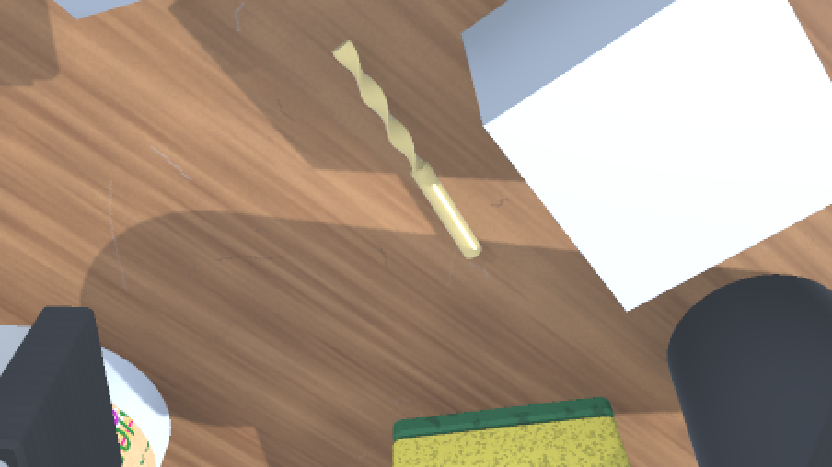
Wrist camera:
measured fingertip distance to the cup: 10 centimetres
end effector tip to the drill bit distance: 9 centimetres
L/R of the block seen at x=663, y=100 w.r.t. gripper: right
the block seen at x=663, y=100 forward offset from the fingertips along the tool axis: 5 centimetres
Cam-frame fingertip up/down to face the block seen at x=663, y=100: up
